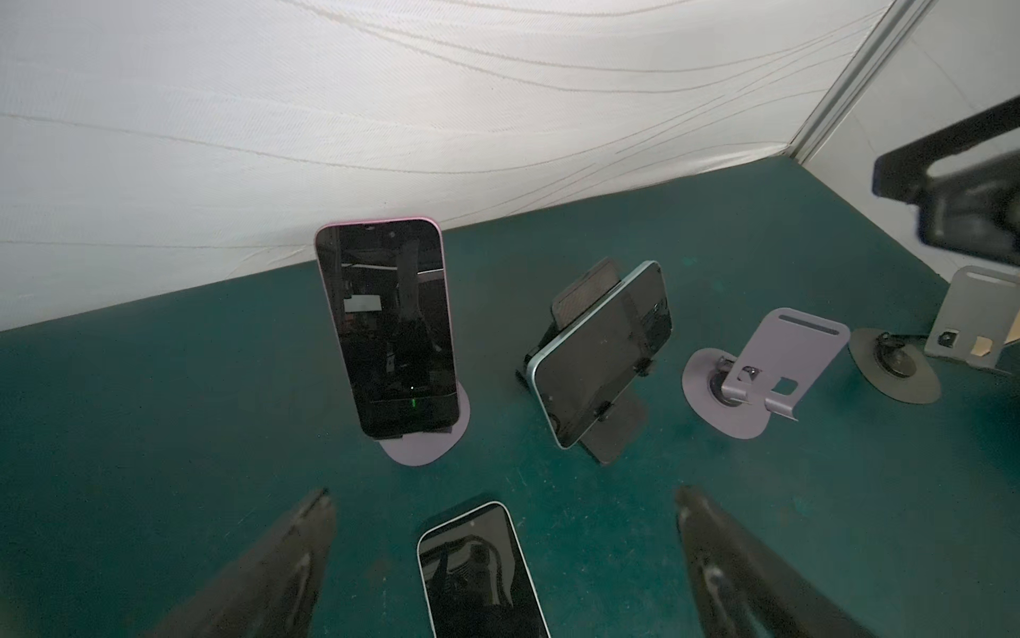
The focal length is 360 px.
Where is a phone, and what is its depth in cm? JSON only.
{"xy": [476, 577], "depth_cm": 25.6}
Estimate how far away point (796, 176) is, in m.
0.56
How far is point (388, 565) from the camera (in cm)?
26.3
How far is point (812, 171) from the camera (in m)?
0.61
